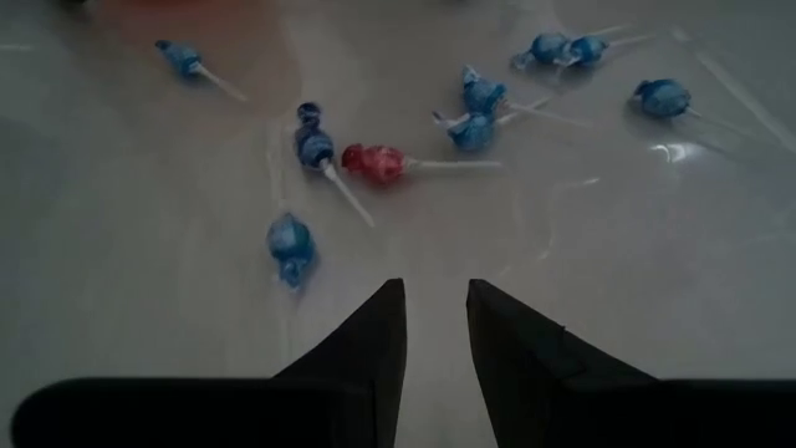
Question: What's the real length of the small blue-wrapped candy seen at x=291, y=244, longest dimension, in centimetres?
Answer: Roughly 2.9 centimetres at its longest.

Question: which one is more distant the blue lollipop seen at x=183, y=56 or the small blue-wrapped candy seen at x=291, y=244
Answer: Farther: the blue lollipop

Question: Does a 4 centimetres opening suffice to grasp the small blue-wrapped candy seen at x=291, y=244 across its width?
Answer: Yes

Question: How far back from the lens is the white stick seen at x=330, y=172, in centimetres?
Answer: The white stick seen at x=330, y=172 sits about 20.5 centimetres away.

